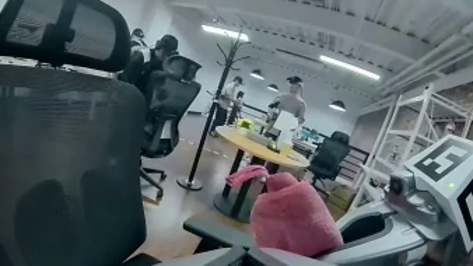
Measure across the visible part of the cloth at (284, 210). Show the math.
Real size ≈ 7.2 cm
Endpoints: (249, 228), (318, 193)
Size in pixels = √((318 - 249)² + (228 - 193)²) = 77 px
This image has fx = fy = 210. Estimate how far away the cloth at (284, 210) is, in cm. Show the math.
Distance = focal length · real size / size in pixels = 210 · 7.2 / 77 = 19.6 cm
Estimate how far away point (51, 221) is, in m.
0.303
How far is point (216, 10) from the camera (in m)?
3.808
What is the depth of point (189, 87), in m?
1.553
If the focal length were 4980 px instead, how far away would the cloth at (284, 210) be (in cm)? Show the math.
Distance = focal length · real size / size in pixels = 4980 · 7.2 / 77 = 465.7 cm
